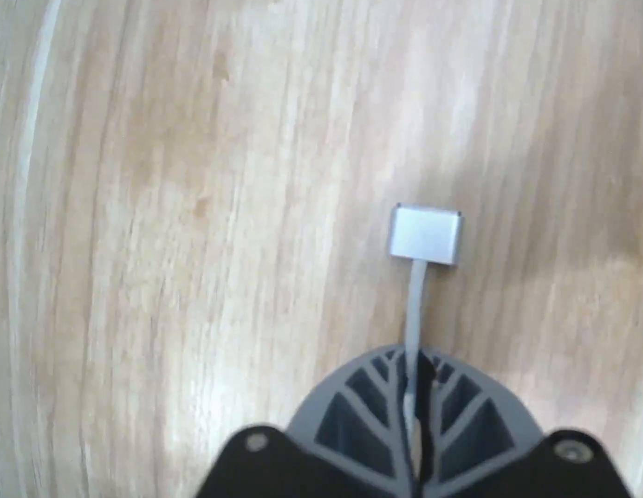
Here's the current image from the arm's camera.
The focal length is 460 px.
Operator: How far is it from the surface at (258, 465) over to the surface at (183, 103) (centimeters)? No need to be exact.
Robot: 10 cm.
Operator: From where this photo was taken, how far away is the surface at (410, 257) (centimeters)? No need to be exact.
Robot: 11 cm.
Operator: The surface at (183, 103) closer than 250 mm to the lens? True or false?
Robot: True.
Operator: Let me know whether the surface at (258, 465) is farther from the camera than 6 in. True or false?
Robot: False.
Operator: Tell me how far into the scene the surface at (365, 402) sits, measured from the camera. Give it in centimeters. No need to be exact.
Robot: 10 cm.
